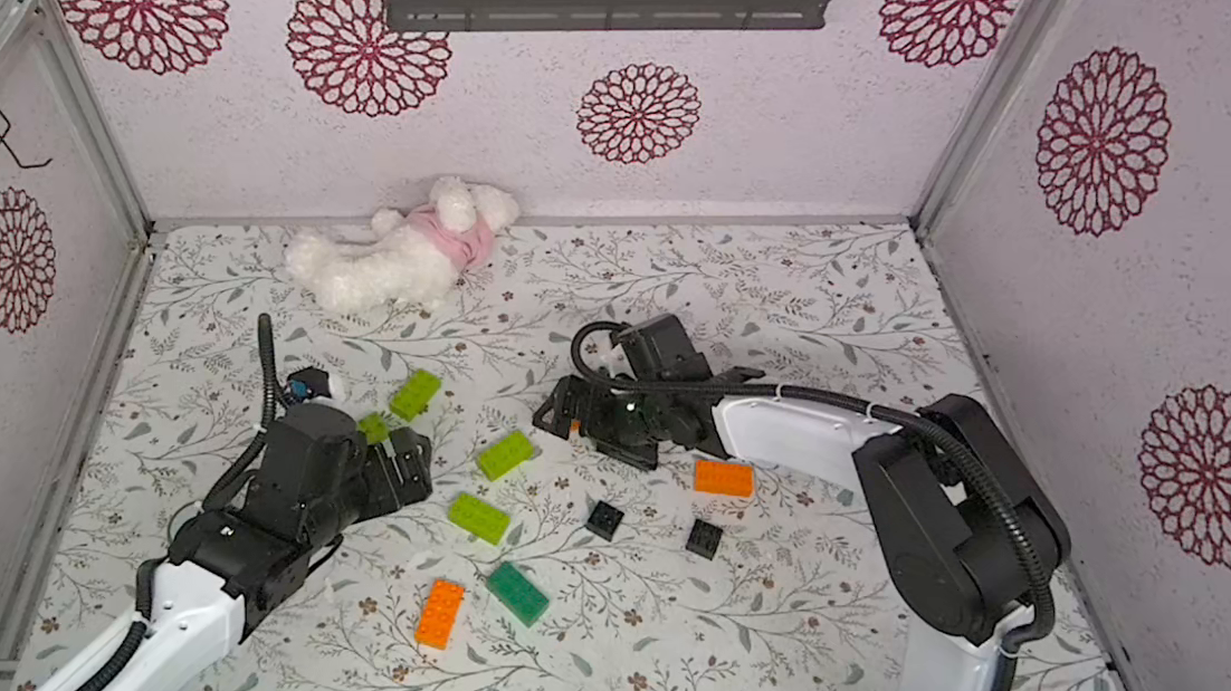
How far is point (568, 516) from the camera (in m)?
0.945
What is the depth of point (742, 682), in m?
0.832
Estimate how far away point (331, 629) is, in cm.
86.6
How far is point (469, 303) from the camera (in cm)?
114.0
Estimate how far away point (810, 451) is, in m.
0.616
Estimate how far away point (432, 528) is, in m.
0.935
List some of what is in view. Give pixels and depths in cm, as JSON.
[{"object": "dark green lego brick", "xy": [505, 582], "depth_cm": 87.9}, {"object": "white plush toy pink shirt", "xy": [416, 259], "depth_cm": 107.1}]
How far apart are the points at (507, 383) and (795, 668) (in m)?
0.451
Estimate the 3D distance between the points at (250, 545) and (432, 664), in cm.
33.1
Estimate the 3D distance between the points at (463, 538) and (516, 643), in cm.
12.6
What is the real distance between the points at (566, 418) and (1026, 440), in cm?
62.5
